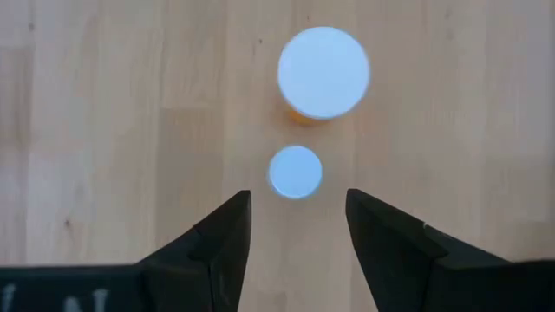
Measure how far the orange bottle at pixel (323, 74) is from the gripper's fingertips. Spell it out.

six centimetres

